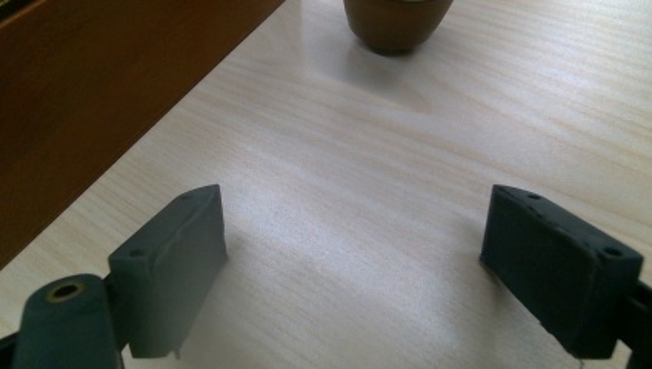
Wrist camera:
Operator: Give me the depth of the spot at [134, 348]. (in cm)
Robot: 6.1 cm
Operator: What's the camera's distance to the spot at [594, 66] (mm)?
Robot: 140 mm
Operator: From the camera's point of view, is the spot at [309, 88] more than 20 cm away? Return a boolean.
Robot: False
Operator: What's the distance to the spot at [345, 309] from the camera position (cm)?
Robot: 9.6 cm
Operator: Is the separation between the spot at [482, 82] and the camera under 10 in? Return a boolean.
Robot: True
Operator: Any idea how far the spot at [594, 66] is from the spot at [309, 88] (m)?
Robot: 0.121 m
